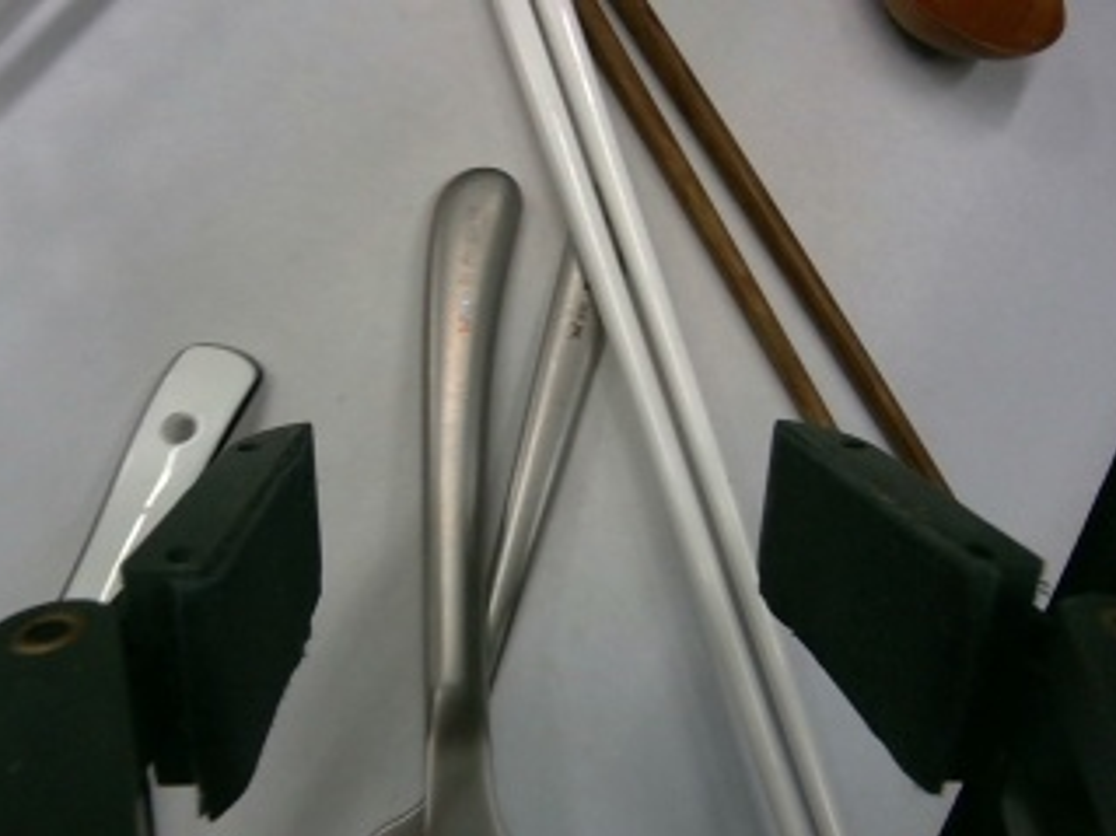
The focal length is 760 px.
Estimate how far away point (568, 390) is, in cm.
15.7
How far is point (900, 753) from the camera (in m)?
0.075
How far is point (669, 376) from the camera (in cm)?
16.0
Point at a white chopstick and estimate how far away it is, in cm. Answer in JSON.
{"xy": [774, 725], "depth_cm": 14.6}
